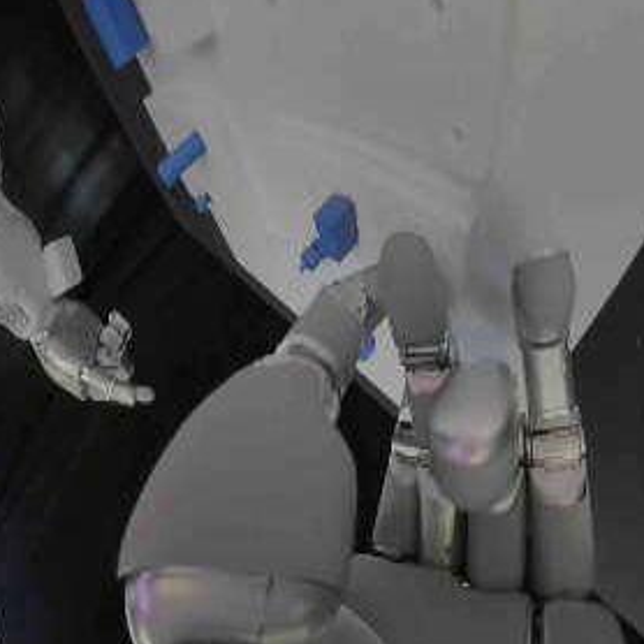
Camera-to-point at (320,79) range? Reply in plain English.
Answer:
The camera sees the point at (320,79) at a depth of 11.3 centimetres.
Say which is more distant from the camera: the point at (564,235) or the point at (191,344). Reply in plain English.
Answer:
Between the point at (564,235) and the point at (191,344), the one lying at greater depth is the point at (191,344).
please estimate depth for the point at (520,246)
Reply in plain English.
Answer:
The range from the camera to the point at (520,246) is 9.8 centimetres.
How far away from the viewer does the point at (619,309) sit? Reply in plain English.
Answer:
The point at (619,309) is at a depth of 8.1 centimetres.
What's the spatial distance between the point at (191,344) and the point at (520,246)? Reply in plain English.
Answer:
The segment joining the point at (191,344) and the point at (520,246) has a length of 97.1 centimetres.
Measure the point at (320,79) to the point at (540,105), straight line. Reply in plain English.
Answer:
The vector from the point at (320,79) to the point at (540,105) has a length of 8.0 centimetres.
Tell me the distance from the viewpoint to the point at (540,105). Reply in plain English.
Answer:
In this image, the depth of the point at (540,105) is roughly 6.6 centimetres.
